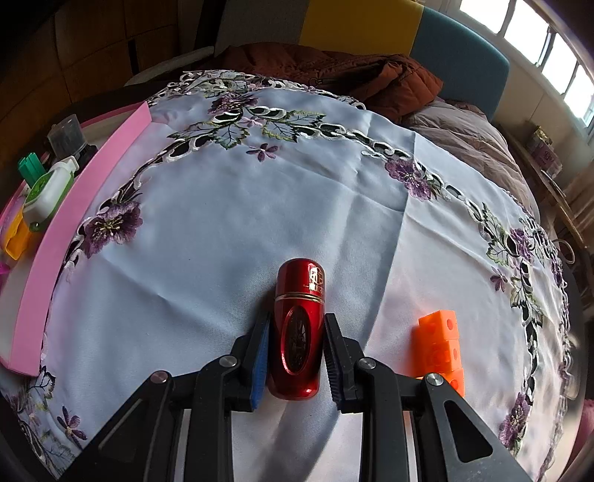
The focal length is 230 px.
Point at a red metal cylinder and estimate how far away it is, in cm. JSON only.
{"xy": [297, 335], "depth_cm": 9.9}
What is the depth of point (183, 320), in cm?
11.1
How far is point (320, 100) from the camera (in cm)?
25.9
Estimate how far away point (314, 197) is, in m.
0.166
